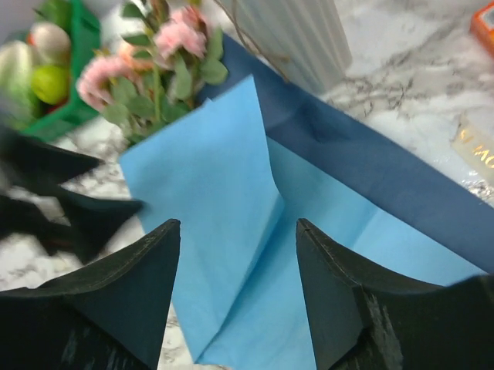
Quick one: is the gripper right or left of the vase at (302,31) in the frame? Return JSON.
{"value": "left"}

Hey, the gripper's getting a bit close to the orange packet at (479,17) — which way should it scoot sideways to line up? Return JSON.
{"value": "right"}

